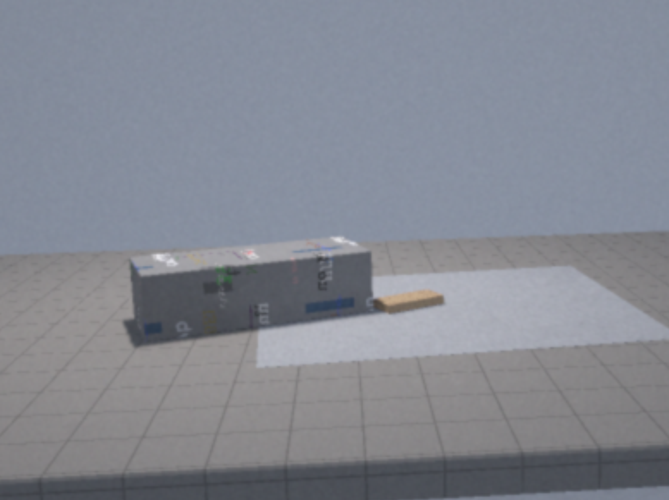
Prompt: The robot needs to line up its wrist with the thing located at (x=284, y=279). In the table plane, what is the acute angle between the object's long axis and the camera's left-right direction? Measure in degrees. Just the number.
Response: 19

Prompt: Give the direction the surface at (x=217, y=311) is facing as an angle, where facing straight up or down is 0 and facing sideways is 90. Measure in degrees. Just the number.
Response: 90

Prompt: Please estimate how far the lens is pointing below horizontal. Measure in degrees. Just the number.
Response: 11

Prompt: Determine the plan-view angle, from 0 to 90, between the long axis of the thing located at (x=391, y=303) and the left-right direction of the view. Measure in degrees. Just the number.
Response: 27

